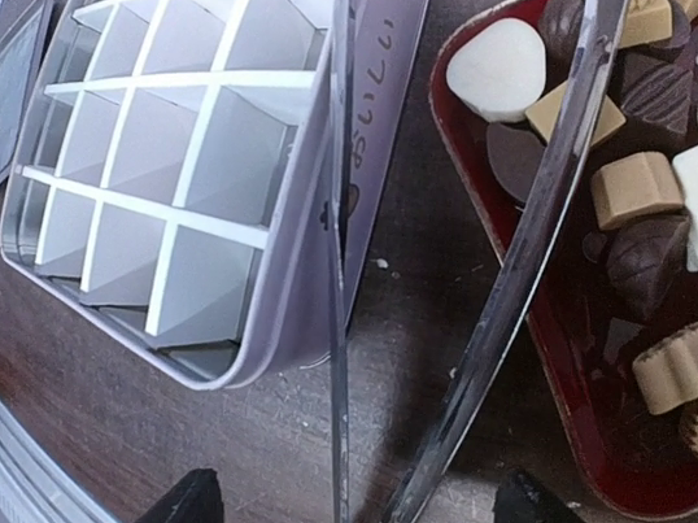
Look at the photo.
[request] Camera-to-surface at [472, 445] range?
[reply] 136 mm
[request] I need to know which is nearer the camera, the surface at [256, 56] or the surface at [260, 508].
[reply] the surface at [256, 56]
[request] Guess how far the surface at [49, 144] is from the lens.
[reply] 194 mm
